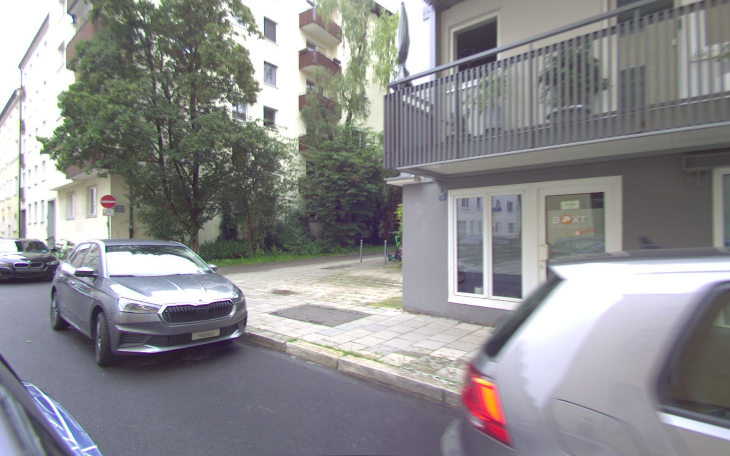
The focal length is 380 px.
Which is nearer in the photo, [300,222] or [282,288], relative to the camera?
[282,288]

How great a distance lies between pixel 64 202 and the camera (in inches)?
895

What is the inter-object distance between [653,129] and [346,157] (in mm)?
17376

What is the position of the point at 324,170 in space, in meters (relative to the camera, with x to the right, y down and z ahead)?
(-1.92, -3.04, 20.99)

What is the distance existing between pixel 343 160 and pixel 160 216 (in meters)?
9.09

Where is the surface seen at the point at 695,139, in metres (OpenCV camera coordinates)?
(3.69, -0.94, 4.16)

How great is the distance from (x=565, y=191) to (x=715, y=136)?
1.54 m

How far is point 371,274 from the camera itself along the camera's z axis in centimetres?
1239

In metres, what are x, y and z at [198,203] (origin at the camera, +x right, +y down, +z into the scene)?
(-6.62, -0.93, 15.62)

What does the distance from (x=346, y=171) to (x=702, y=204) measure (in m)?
16.4

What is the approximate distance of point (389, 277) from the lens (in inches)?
459

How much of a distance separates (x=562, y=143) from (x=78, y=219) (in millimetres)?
24108

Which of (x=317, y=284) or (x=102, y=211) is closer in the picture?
(x=317, y=284)

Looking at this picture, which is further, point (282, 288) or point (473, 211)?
point (282, 288)

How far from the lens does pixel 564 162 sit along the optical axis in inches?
194

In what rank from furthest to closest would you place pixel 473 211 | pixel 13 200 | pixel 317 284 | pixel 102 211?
pixel 13 200, pixel 102 211, pixel 317 284, pixel 473 211

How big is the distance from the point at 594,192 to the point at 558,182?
438mm

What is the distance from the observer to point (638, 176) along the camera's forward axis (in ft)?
14.9

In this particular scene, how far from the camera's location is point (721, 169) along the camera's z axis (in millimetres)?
4091

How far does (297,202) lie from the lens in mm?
23792

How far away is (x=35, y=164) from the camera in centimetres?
2865

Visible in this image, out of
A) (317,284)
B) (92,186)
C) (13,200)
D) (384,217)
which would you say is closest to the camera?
(317,284)

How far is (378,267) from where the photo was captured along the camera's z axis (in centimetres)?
1459
